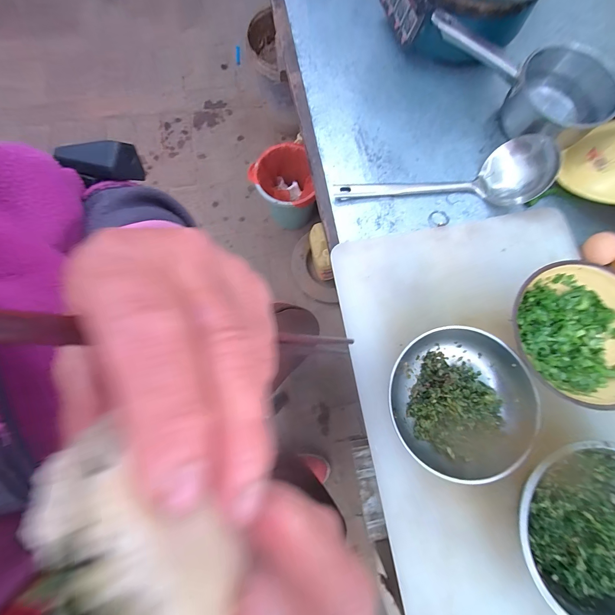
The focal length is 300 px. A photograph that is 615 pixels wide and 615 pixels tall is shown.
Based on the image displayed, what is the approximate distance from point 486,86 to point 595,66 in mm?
162

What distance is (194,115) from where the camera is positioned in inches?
52.46

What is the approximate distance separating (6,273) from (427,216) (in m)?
0.521

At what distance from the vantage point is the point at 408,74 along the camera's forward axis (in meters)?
0.574

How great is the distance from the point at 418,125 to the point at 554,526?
2.169 ft

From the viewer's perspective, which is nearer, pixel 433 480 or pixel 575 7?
pixel 433 480

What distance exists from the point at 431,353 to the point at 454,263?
0.157 m

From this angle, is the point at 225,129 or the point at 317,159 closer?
the point at 317,159

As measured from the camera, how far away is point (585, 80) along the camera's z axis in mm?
481

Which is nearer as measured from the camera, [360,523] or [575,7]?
[575,7]

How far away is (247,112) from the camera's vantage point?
1.321 metres

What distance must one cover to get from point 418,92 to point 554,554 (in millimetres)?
759

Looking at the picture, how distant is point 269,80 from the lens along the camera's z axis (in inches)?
41.48

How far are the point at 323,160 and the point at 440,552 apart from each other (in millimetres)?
637

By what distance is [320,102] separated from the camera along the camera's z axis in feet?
1.858

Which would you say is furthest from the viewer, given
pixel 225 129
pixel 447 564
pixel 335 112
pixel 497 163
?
pixel 225 129

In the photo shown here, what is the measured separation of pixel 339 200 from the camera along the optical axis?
1.698ft

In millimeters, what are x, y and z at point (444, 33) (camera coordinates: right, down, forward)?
(212, -423, 452)

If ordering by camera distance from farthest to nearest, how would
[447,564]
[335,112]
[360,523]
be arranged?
1. [360,523]
2. [335,112]
3. [447,564]

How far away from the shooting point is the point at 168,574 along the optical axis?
60mm

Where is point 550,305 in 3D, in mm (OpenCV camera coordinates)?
(329, -3, 391)

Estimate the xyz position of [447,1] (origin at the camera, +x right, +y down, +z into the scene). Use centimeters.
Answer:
(23.3, -50.5, 48.3)

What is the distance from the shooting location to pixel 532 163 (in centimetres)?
45.1
